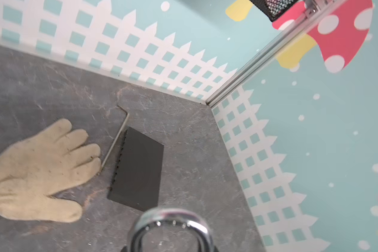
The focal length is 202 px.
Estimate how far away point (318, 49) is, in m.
0.58
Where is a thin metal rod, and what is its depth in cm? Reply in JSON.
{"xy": [115, 141], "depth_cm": 44.8}
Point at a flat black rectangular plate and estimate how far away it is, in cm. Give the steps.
Location: (139, 167)
Edge pixels: (130, 206), (149, 137)
Size in pixels = sqrt((149 - 130)^2 + (206 - 137)^2) = 72 px
True size ≈ 16.0 cm
Distance from the camera = focal length * true size / size in pixels = 202 * 16.0 / 72 = 44.9 cm
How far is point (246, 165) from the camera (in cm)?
72.7
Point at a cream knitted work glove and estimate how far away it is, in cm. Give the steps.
Location: (23, 173)
Edge pixels: (9, 146), (41, 220)
Size in pixels = sqrt((41 - 9)^2 + (220 - 146)^2) = 81 px
True size ≈ 11.8 cm
Distance from the camera = focal length * true size / size in pixels = 202 * 11.8 / 81 = 29.4 cm
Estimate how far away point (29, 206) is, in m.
0.30
